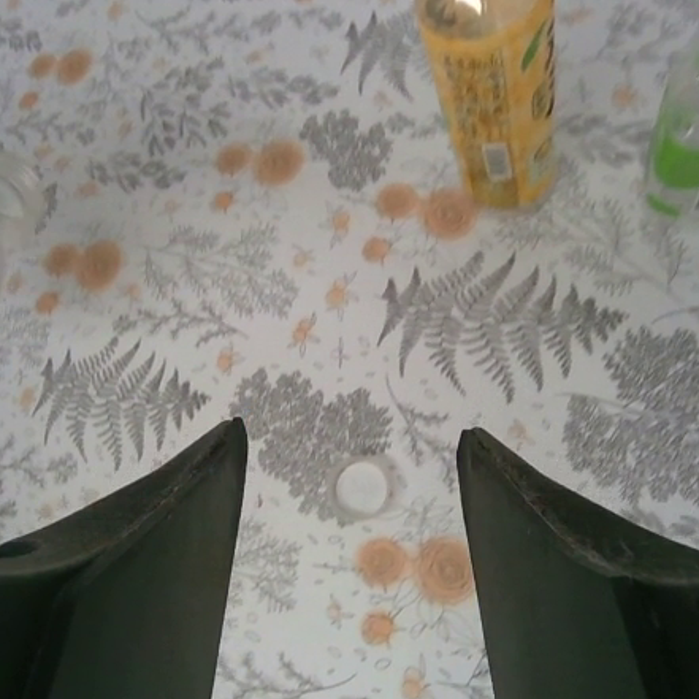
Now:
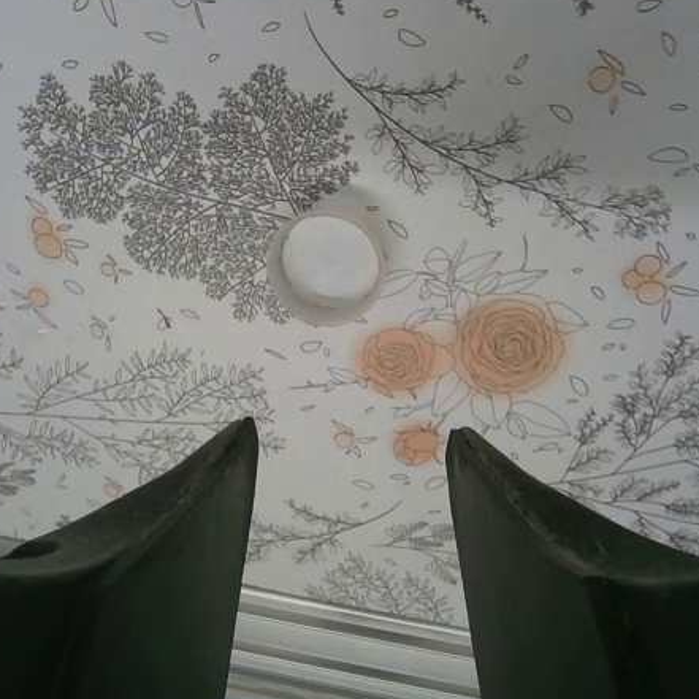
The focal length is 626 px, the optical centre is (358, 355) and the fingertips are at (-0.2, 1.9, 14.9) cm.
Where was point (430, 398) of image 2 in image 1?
[394, 593]
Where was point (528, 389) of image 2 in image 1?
[455, 602]
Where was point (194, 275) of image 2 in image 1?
[287, 479]
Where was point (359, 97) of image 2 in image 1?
[400, 413]
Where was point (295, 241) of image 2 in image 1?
[347, 474]
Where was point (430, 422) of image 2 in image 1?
[390, 612]
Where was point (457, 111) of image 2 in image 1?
[444, 430]
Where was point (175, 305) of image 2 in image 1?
[269, 494]
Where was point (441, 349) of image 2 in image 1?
[408, 560]
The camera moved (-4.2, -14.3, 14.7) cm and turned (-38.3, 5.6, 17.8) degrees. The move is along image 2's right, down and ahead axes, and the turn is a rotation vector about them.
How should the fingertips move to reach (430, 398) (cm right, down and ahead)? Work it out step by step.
In image 1: (394, 593)
Lens distortion: small
With the camera's turn undone = (394, 593) rotated by (38.3, -5.6, -17.8) degrees = (335, 152)
Parallax in y = 152 - 398 = -246 px
Pixels from centre = 152 - 355 = -203 px
Depth = (focal length * move down - pixels from centre * move ahead) / parallax = (626 * (-14.3) - (-203) * 14.7) / (-246) = (-8951.8 - (-2984.1)) / (-246) = -5967.7 / (-246) = 24.3 cm
Right of the camera = (x - centre x) * depth / focal length = (430 - 358) * 24.3 / 626 = 2.8 cm
Down from the camera = (y - centre y) * depth / focal length = (398 - 355) * 24.3 / 626 = 1.7 cm
From the fingertips = (right, down, depth) - fingertips = (2.8, 1.7, 24.3) - (-0.2, 1.9, 14.9) = (3.0, -0.2, 9.4) cm
If I closed now, would that point be between the fingertips? no
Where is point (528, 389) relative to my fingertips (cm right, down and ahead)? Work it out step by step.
In image 1: (455, 602)
Lens distortion: small
With the camera's turn undone = (455, 602) rotated by (38.3, -5.6, -17.8) degrees = (394, 141)
Parallax in y = 141 - 389 = -248 px
Pixels from centre = 141 - 355 = -214 px
Depth = (focal length * move down - pixels from centre * move ahead) / parallax = (626 * (-14.3) - (-214) * 14.7) / (-248) = (-8951.8 - (-3145.8)) / (-248) = -5806 / (-248) = 23.4 cm
Right of the camera = (x - centre x) * depth / focal length = (528 - 358) * 23.4 / 626 = 6.4 cm
Down from the camera = (y - centre y) * depth / focal length = (389 - 355) * 23.4 / 626 = 1.3 cm
From the fingertips = (right, down, depth) - fingertips = (6.4, 1.3, 23.4) - (-0.2, 1.9, 14.9) = (6.6, -0.6, 8.5) cm
If I closed now, would that point be between the fingertips? no
